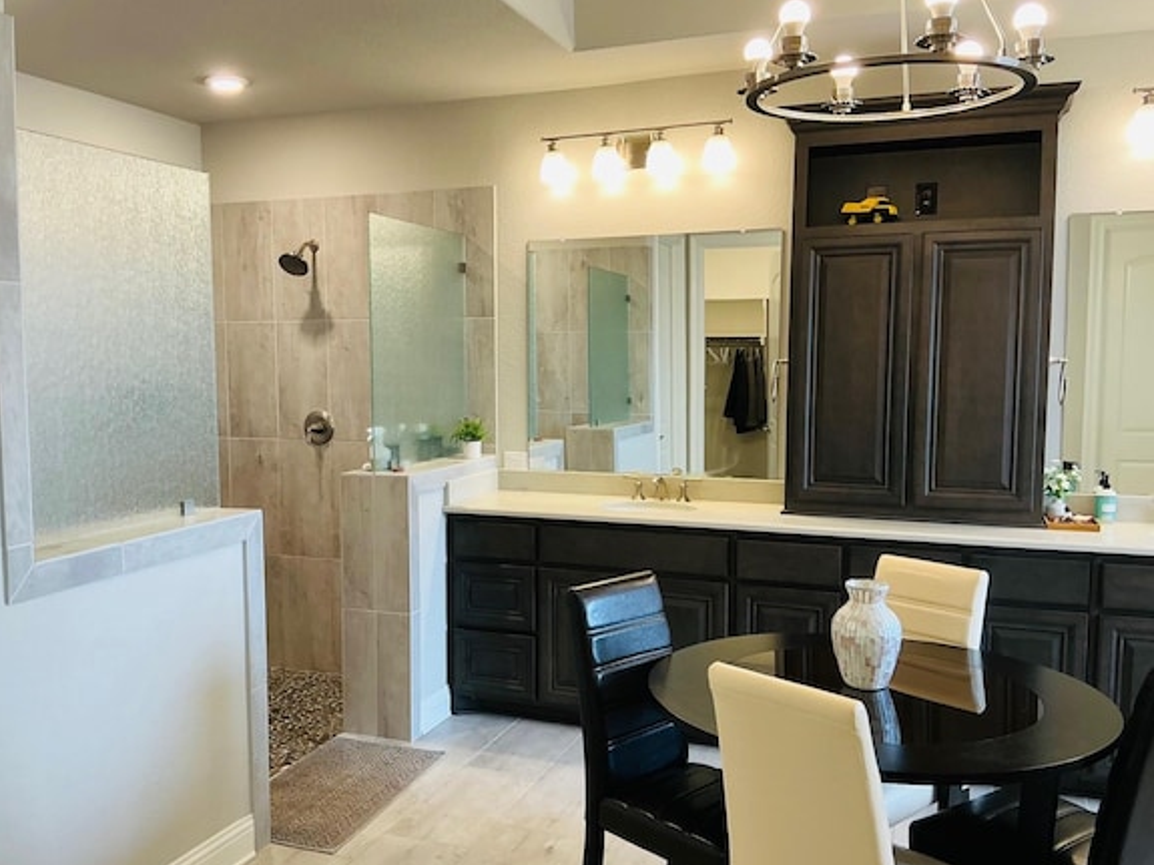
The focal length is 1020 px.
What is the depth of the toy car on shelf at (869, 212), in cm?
382.6
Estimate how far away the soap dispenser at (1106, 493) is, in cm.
375.6
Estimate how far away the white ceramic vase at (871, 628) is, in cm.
233.0
